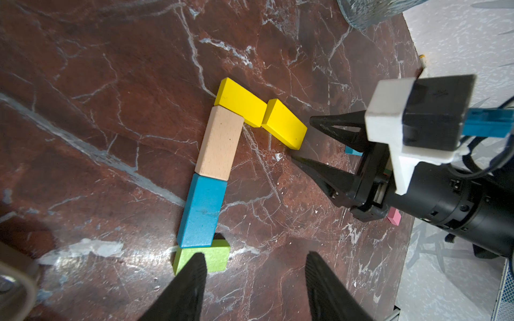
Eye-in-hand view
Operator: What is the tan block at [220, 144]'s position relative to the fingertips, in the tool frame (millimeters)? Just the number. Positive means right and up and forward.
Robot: -32, +26, +88
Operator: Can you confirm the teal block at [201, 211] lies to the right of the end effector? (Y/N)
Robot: N
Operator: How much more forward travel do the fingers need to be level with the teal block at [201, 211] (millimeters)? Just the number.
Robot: 61
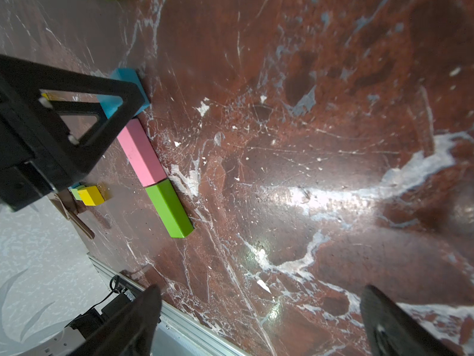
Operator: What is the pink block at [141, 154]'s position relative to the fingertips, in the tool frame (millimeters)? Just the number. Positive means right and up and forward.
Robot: -117, +20, +120
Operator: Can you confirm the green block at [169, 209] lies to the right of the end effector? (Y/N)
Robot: N
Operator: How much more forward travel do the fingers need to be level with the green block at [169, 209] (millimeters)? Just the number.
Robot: 108
